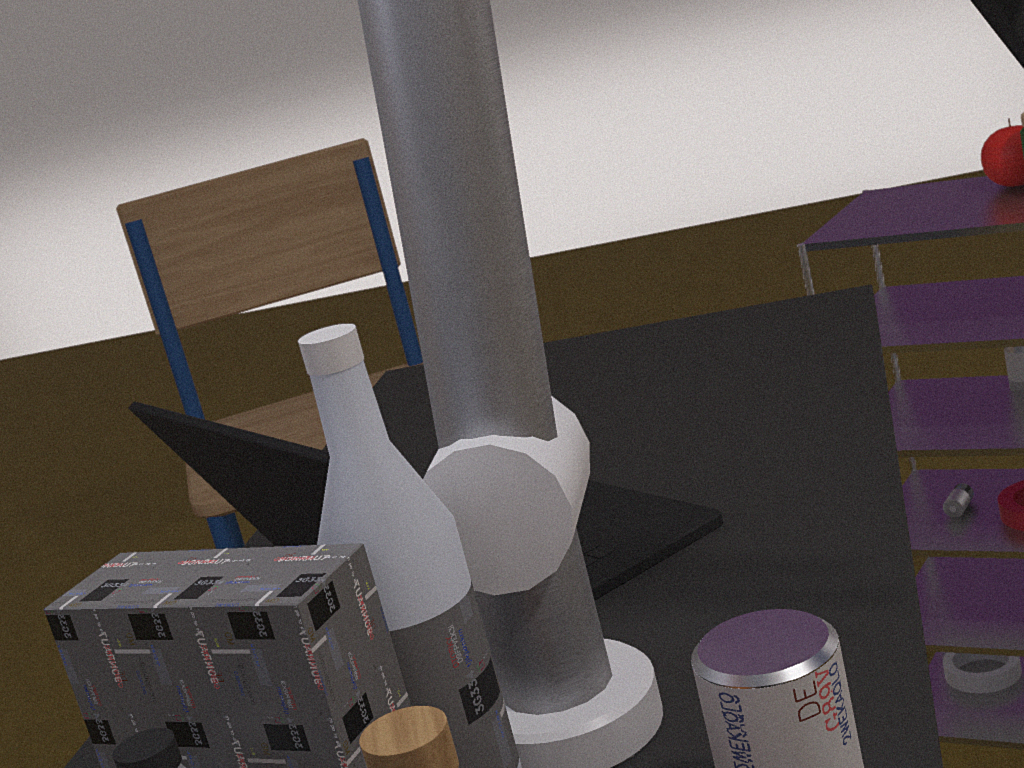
Compute the depth of the point at (817,719) in camera coordinates. A rough figure will do. Don't use digits.

Seventy-three centimetres.

Does the point at (140,454) or the bottle at (406,555) sit farther from the camera?

The point at (140,454).

distance from the bottle at (406,555) to the point at (140,454)? A rough figure will do. Don't use digits.

Three hundred fifty-two centimetres.

Need to know if the point at (405,287) is further from the camera than the point at (595,545). Return a boolean.

True

Which is further off, the point at (351,723) or the point at (21,679)?

The point at (21,679).

Give the depth of the point at (373,501) relative to the camera. A rough figure will do. Don't use digits.

Seventy-six centimetres.

